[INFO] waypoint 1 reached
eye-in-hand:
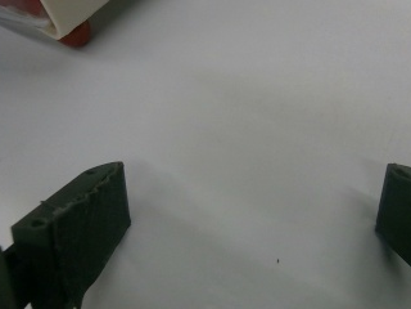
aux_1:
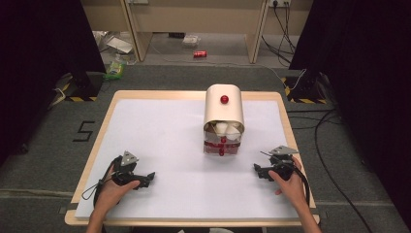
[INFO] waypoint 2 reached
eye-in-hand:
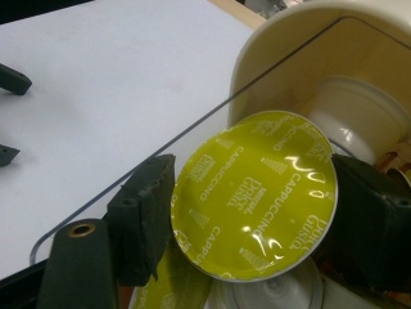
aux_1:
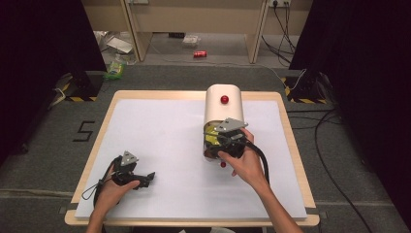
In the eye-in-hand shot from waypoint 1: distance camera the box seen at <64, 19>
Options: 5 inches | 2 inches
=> 5 inches
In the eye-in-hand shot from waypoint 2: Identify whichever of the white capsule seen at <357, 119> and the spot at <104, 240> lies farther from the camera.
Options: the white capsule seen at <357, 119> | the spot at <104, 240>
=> the white capsule seen at <357, 119>
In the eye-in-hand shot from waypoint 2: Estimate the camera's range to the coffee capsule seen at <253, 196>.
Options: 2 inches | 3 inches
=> 3 inches
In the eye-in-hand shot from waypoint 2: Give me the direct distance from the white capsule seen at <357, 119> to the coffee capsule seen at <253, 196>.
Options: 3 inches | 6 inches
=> 3 inches
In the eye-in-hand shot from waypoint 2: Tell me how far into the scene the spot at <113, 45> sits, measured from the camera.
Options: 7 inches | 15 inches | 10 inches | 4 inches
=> 15 inches
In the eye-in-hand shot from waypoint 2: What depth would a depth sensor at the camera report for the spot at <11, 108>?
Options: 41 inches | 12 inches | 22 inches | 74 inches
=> 12 inches
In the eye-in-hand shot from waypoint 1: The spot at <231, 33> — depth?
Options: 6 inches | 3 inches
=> 6 inches
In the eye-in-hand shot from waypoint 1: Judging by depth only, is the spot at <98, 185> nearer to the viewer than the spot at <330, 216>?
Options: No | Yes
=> Yes
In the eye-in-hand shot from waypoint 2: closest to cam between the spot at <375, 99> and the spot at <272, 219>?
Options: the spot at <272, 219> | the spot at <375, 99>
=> the spot at <272, 219>
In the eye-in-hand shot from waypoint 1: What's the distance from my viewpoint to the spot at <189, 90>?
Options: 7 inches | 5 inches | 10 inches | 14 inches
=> 5 inches
